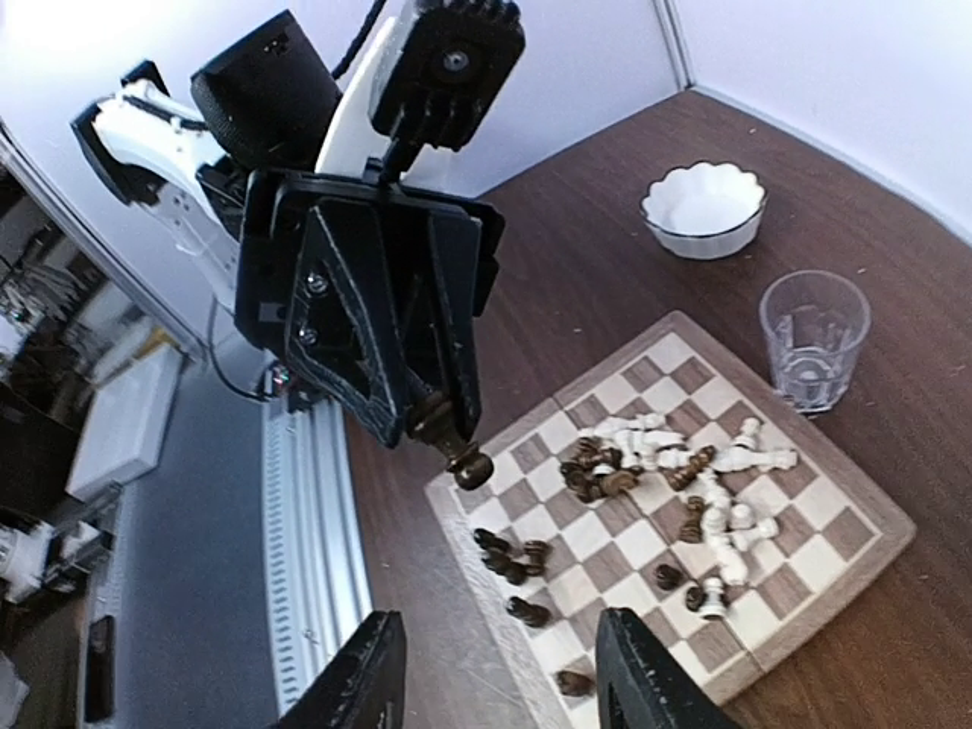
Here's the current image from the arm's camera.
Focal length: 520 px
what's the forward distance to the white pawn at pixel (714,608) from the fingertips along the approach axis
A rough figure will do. Approximately 13 centimeters.
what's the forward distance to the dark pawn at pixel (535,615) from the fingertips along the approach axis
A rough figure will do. Approximately 17 centimeters.
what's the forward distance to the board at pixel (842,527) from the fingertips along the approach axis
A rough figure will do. Approximately 15 centimeters.
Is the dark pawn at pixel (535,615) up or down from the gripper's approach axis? Move the gripper down.
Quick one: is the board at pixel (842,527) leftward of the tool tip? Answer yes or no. No
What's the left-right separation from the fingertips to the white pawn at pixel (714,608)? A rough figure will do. It's 14 centimeters to the right.
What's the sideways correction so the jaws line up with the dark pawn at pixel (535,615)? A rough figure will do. 3 centimeters to the right, roughly.
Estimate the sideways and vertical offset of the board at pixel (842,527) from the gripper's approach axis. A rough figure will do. The gripper should go 23 centimeters to the right and 13 centimeters down.
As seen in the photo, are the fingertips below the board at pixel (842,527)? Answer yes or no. Yes.
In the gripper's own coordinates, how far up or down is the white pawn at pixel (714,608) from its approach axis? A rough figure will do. Go 17 centimeters down.
